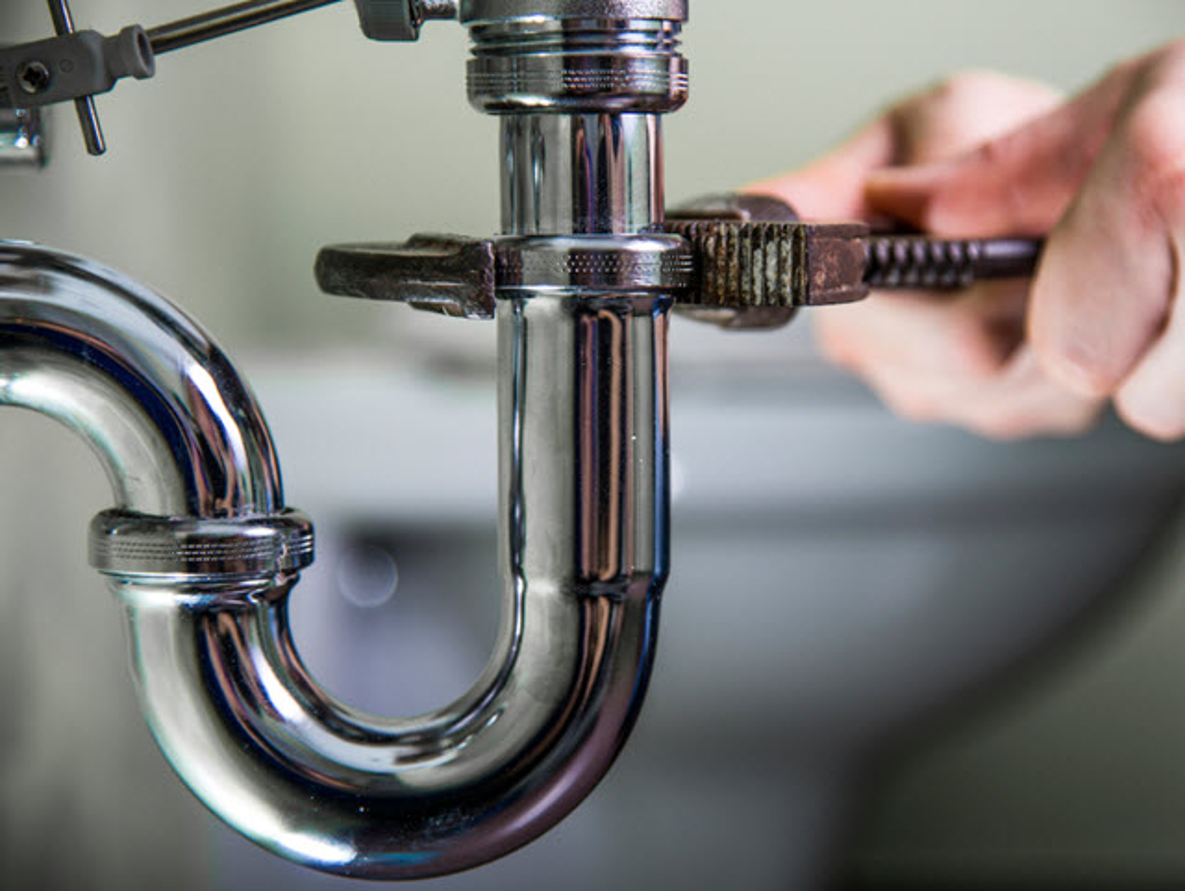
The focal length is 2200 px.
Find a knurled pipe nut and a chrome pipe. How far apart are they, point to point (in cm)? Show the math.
Knurled pipe nut: pixel (200, 545), depth: about 44.7 cm
Chrome pipe: pixel (582, 175), depth: about 44.3 cm
Offset across the image: about 10.7 cm
Depth offset = 44.7 - 44.3 = 0.4 cm
Straight-line distance = sqrt(offset across the image^2 + depth offset^2) = sqrt(10.7^2 + 0.4^2) = 10.7 cm
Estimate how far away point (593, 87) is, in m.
0.437
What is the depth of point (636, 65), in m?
0.439
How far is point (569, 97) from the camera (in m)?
0.438
